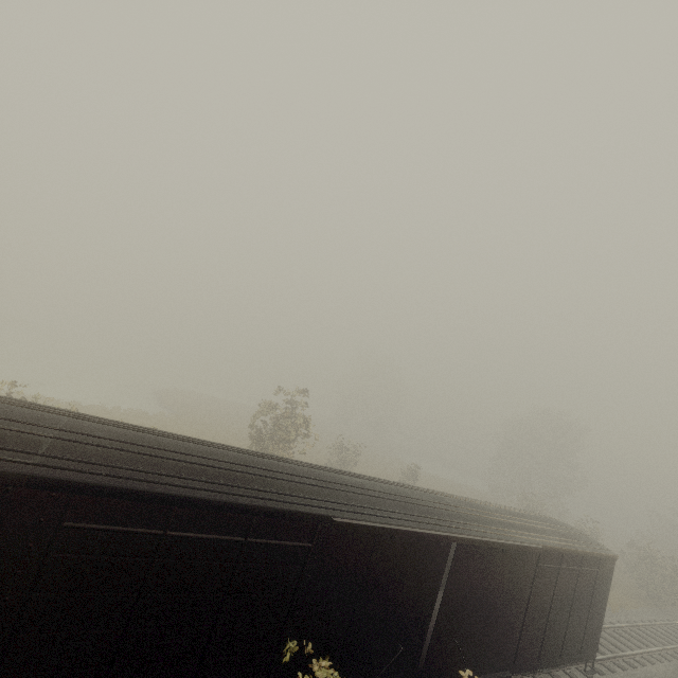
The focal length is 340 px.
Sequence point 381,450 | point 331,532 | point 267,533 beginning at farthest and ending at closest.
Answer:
point 381,450 > point 331,532 > point 267,533

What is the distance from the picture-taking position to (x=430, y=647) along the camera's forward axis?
8070 millimetres

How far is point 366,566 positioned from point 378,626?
147cm

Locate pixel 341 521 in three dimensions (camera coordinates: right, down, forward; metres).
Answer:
(0.05, 3.54, 6.57)

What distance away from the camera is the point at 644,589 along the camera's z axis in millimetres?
28922

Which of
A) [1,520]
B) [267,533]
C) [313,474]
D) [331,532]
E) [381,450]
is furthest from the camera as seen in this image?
[381,450]

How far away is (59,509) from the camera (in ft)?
15.0

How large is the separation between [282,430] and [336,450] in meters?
12.2

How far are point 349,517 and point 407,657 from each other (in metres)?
4.01

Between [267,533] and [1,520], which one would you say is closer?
[1,520]

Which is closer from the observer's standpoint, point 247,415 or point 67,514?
point 67,514

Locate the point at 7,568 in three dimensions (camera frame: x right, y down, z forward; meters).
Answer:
(-4.24, 2.94, 4.34)

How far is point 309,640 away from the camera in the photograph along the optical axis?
652cm

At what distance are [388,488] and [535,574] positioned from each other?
212 inches

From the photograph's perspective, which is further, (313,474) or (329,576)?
(313,474)

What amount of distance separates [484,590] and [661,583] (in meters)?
29.1

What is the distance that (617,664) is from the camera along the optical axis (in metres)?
14.6

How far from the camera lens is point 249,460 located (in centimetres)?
746

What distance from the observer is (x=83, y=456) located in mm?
5148

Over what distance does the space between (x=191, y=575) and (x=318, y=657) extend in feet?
11.0
